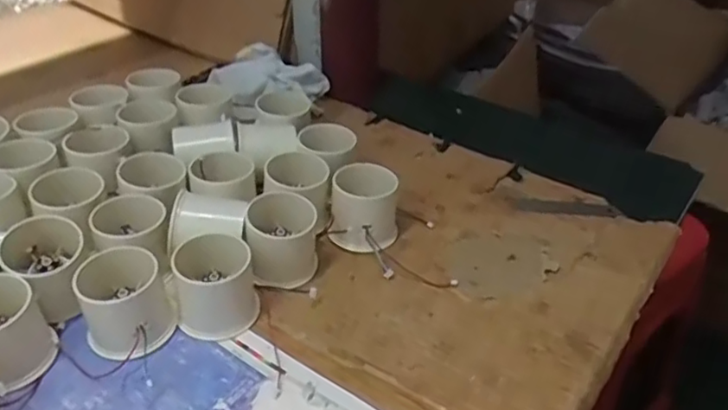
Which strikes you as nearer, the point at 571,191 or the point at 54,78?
the point at 571,191

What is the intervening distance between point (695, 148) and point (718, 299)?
32.8 centimetres

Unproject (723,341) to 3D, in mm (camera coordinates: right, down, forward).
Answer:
(757, 287, 1323)

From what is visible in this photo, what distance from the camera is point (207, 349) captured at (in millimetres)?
412

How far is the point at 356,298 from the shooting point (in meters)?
0.453

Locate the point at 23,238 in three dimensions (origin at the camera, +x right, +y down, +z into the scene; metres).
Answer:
(-0.236, 0.023, 0.435)

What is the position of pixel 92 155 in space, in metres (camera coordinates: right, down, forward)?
(-0.215, -0.039, 0.495)

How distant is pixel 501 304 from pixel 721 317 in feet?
3.476

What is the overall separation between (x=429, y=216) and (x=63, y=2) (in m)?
0.673

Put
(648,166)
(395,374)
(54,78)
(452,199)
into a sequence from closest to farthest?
(395,374)
(452,199)
(648,166)
(54,78)

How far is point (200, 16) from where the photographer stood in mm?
720

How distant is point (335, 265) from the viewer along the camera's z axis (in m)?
0.481

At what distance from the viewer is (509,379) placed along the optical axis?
39.4 cm

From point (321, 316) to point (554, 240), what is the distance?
0.203 metres

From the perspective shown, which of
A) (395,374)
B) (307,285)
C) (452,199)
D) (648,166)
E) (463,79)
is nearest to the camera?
(395,374)

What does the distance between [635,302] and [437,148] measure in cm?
24.4

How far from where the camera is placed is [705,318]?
4.251 ft

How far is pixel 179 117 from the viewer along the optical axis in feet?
1.836

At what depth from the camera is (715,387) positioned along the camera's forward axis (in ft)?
4.516

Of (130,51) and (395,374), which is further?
(130,51)

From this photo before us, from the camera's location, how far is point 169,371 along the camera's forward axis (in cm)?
39.6

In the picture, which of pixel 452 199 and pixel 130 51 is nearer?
pixel 452 199

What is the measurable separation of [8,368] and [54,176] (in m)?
0.153
